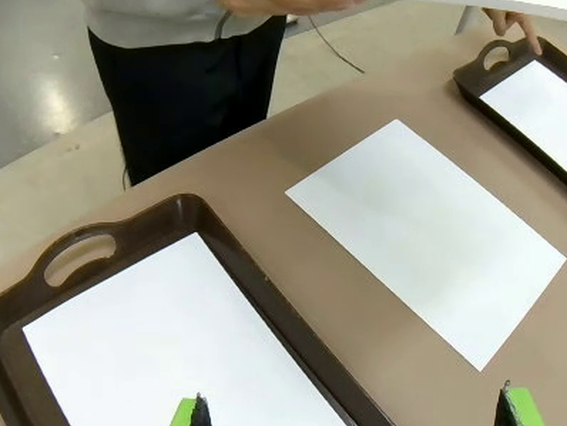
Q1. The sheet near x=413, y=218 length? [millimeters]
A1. 295

